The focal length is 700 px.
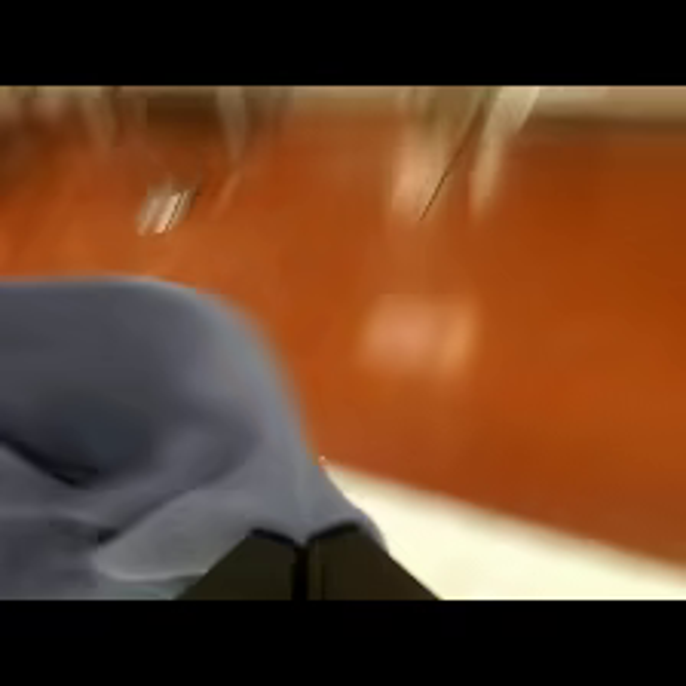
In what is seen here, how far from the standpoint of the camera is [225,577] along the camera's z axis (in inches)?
5.52

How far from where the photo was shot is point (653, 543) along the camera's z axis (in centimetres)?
68.0

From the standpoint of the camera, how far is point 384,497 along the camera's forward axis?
0.776 m

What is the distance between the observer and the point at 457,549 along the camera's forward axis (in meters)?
0.733

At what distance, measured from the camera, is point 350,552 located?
0.153 meters

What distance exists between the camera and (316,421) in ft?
2.804

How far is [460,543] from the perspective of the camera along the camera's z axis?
734mm

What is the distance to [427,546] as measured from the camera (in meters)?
0.743

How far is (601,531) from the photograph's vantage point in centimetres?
70.1
